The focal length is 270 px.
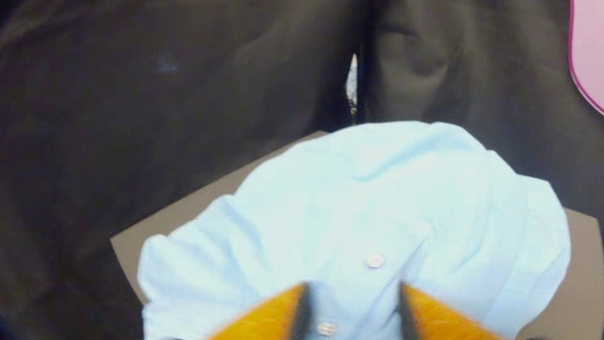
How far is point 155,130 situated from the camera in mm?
233

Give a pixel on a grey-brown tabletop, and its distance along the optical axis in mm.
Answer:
(576,288), 95 mm

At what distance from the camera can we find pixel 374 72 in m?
0.44

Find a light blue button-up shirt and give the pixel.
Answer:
(364, 205)

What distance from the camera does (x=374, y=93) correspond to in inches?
18.06

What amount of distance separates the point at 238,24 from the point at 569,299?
382mm

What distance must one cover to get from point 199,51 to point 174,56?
25 mm

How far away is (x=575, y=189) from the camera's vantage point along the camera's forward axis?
0.28 metres

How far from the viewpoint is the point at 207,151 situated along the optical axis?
0.27 m

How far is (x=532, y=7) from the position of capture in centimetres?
21.4

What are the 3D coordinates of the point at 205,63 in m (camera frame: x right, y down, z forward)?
(-0.097, -0.115, 0.231)

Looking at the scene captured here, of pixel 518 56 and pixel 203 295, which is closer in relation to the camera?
pixel 203 295

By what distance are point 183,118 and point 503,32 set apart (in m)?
0.45

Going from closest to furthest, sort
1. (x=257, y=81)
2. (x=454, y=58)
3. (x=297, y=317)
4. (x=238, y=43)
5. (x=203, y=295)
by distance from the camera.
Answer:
(x=297, y=317) < (x=203, y=295) < (x=238, y=43) < (x=257, y=81) < (x=454, y=58)

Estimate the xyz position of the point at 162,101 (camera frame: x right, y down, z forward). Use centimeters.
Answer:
(-13.4, -7.3, 22.5)

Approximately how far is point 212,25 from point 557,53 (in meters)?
0.45

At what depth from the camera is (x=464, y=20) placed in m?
0.31

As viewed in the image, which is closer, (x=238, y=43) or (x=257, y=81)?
(x=238, y=43)

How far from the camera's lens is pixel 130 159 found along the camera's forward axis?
0.23 m
